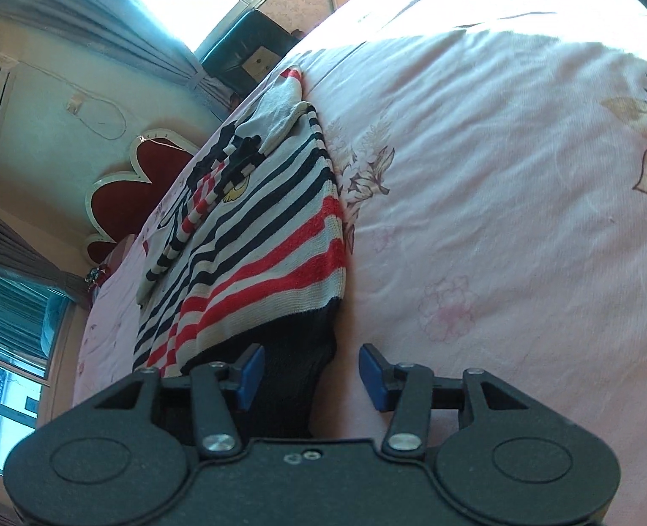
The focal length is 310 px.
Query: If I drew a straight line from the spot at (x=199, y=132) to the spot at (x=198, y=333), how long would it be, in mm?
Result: Around 1838 mm
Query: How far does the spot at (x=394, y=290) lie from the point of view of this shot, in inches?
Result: Around 6.0 in
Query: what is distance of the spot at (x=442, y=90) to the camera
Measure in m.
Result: Around 0.189 m
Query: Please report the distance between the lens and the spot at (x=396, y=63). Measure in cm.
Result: Around 24.5 cm
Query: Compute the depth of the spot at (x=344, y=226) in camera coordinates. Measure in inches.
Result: Around 7.9 in
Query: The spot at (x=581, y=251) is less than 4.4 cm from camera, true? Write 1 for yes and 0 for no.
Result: 0
